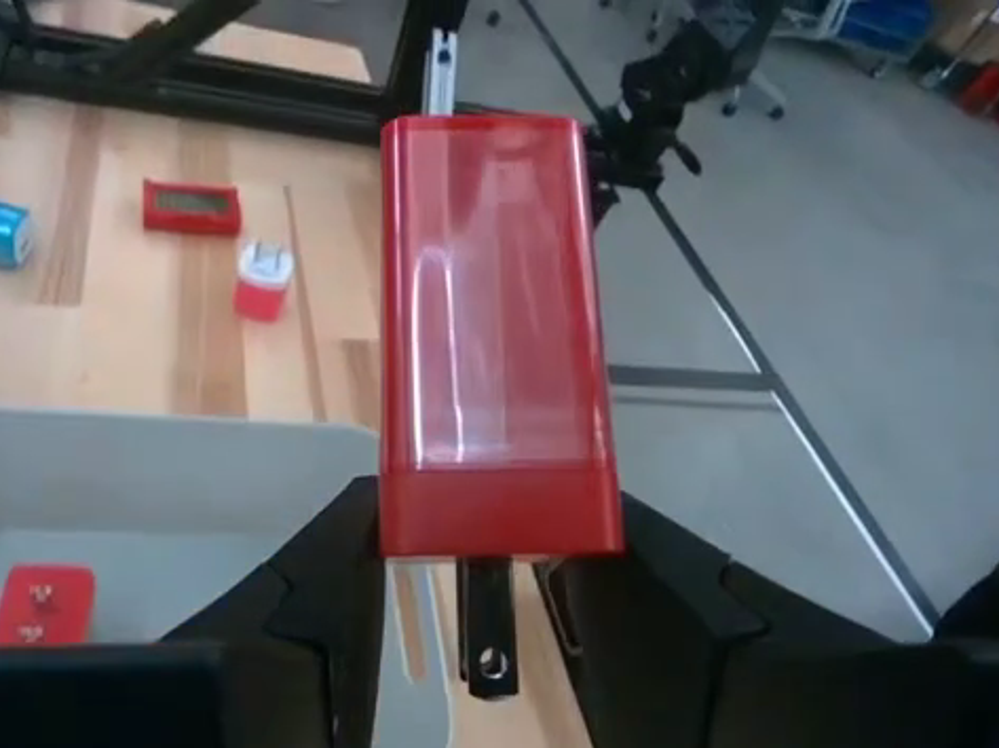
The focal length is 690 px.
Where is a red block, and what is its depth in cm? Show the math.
Location: (493, 337)
Endpoints: (501, 117), (501, 554)
Apparent span = 554 - 117 = 437 px
True span ≈ 5.6 cm
Depth = focal length * true span / apparent span = 690 * 5.6 / 437 = 8.8 cm
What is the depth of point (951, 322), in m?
2.673
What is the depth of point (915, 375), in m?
2.345
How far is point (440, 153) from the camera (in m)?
0.088
